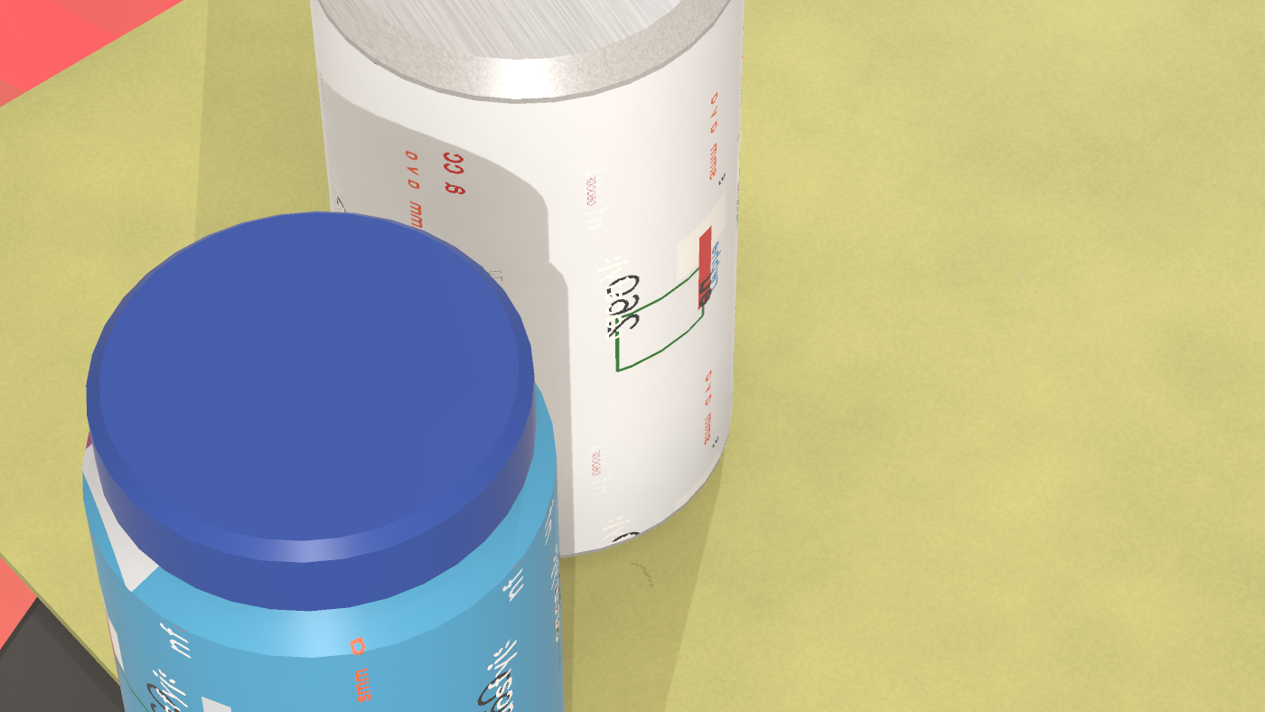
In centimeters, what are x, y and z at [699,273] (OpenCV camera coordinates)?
(1.1, -1.3, 59.0)

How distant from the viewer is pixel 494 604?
50.5cm

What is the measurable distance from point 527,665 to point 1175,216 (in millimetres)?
204

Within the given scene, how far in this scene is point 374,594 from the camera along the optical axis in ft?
1.611

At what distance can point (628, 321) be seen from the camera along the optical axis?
0.584 metres

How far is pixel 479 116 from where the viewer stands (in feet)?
1.780

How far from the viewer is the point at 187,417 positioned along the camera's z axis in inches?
19.50

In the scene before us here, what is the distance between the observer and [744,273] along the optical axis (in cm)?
67.2

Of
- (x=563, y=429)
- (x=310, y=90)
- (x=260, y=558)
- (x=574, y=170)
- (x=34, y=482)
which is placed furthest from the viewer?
(x=310, y=90)

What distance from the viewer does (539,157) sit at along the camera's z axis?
1.801ft

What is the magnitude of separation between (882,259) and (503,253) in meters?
0.126

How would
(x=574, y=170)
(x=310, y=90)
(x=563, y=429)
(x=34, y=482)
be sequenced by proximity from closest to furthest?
(x=574, y=170) → (x=563, y=429) → (x=34, y=482) → (x=310, y=90)

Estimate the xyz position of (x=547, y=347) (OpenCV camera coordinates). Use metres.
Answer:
(-0.013, -0.001, 0.584)

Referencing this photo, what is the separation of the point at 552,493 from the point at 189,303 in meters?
0.056

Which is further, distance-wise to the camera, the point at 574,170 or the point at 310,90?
the point at 310,90

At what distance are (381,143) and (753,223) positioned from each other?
13.6 centimetres

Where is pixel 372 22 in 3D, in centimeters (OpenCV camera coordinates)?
(-3.8, -4.9, 54.5)

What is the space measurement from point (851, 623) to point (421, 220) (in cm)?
11.1

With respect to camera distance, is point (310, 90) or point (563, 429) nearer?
point (563, 429)

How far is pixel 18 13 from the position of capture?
6.400 ft

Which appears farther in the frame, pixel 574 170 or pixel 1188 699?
pixel 1188 699

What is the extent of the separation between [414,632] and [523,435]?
0.099ft

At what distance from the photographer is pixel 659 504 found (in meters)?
0.627
